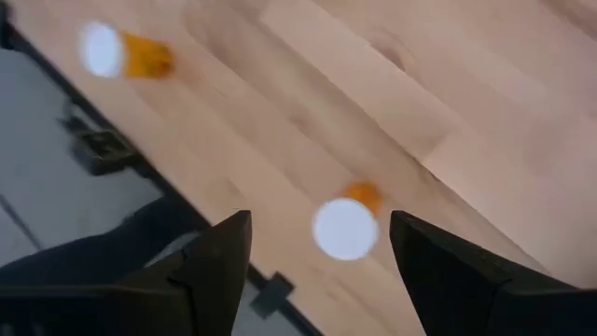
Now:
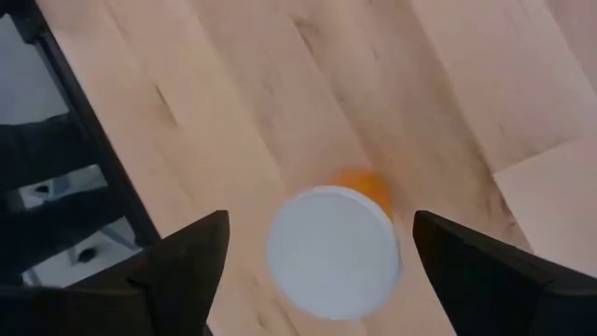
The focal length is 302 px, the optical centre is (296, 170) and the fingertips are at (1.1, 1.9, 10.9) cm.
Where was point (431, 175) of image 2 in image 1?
[391, 174]
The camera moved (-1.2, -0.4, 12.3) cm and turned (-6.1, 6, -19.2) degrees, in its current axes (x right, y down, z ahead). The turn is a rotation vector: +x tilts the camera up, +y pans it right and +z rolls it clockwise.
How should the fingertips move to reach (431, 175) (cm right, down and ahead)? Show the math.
Same point in image 1: (391, 174)
Lens distortion: small
Corrected for the turn = (391, 174) rotated by (6.1, -6, 19.2) degrees = (357, 168)
Disparity in x = 357 - 431 = -74 px
Pixels from centre = 357 - 296 = 61 px
Depth = (focal length * move right - pixels from centre * move ahead) / disparity = (302 * (-1.2) - 61 * 12.3) / (-74) = (-362.4 - 750.3) / (-74) = -1112.7 / (-74) = 15.0 cm
Right of the camera = (x - centre x) * depth / focal length = (431 - 296) * 15.0 / 302 = 6.7 cm
Down from the camera = (y - centre y) * depth / focal length = (175 - 170) * 15.0 / 302 = 0.2 cm
Offset = (right, down, depth) - fingertips = (6.7, 0.2, 15.0) - (1.1, 1.9, 10.9) = (5.6, -1.7, 4.1) cm
Between the fingers? no
